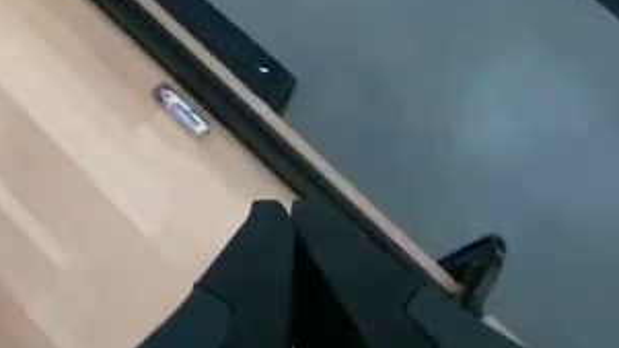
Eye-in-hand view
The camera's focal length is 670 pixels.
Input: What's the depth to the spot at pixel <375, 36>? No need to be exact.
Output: around 161 centimeters
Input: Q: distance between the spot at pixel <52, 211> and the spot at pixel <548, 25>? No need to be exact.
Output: around 154 centimeters
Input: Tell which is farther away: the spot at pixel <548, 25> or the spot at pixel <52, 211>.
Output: the spot at pixel <548, 25>
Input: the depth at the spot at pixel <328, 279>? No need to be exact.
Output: around 8 centimeters
